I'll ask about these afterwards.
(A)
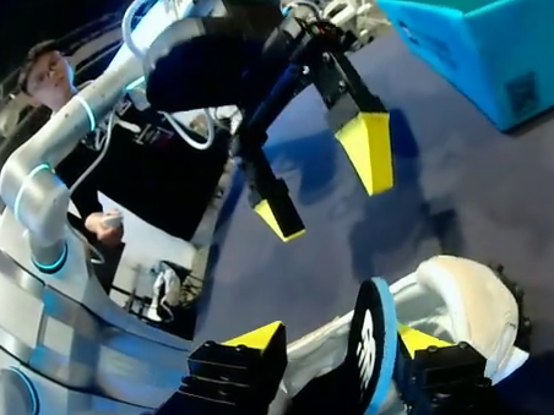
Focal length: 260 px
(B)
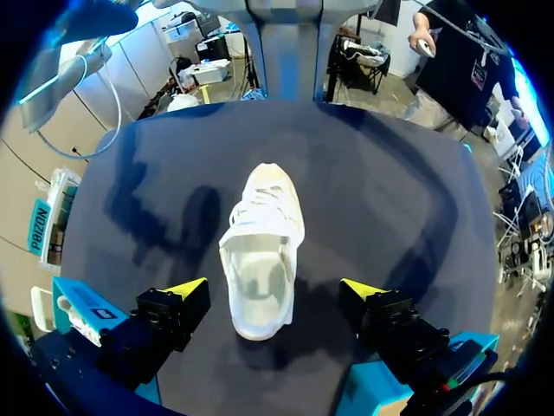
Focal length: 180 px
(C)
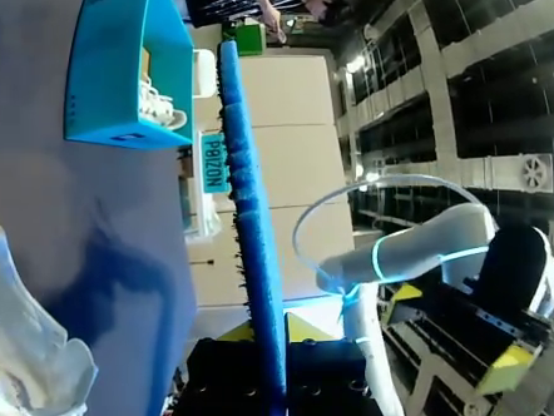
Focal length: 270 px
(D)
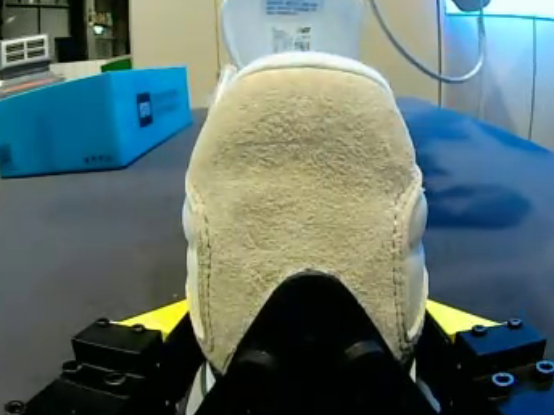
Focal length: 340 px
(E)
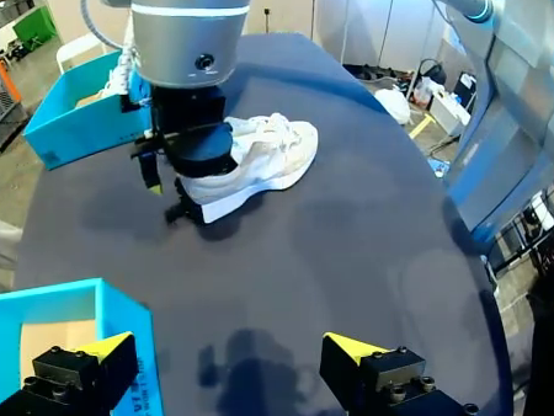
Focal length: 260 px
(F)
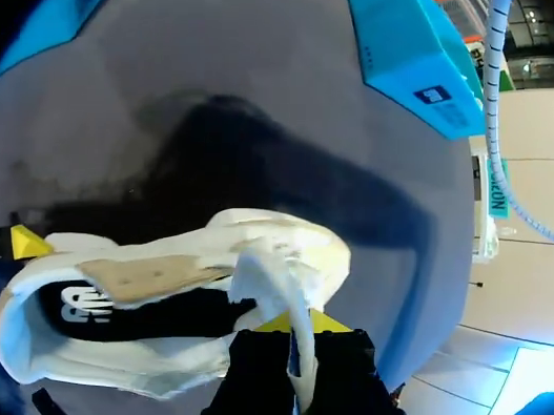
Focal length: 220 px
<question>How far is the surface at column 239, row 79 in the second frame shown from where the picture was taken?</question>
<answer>about 181.7 cm</answer>
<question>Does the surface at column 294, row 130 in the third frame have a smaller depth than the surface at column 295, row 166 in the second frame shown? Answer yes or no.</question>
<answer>no</answer>
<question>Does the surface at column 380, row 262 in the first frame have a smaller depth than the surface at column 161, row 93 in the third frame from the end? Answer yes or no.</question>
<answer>yes</answer>
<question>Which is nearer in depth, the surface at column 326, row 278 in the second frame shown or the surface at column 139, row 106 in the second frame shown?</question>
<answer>the surface at column 326, row 278 in the second frame shown</answer>
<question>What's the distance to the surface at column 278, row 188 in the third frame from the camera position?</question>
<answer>about 236.9 cm</answer>
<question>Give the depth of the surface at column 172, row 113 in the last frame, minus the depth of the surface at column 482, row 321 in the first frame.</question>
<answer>10.2 cm</answer>
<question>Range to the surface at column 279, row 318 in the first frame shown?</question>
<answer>about 32.2 cm</answer>
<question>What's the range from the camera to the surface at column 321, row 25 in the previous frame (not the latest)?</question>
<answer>about 191.0 cm</answer>
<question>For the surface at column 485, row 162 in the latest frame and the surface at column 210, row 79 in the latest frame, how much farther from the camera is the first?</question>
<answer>about 79.2 cm</answer>
